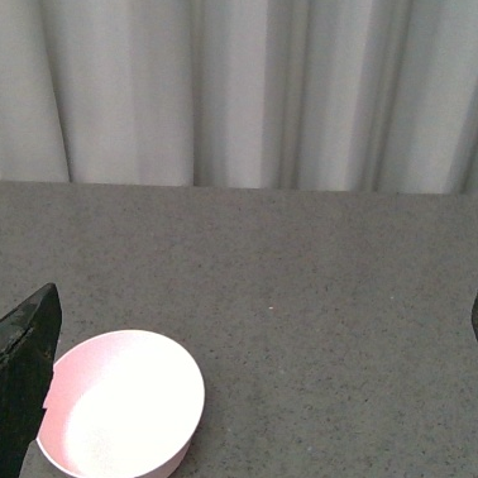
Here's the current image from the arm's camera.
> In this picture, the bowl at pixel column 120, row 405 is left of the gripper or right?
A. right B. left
B
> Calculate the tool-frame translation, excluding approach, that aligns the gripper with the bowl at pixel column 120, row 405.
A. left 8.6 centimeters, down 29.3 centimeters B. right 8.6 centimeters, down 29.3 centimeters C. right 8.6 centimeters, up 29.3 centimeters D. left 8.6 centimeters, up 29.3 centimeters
A
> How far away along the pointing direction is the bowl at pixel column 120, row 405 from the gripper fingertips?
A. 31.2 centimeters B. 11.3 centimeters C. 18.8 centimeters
C
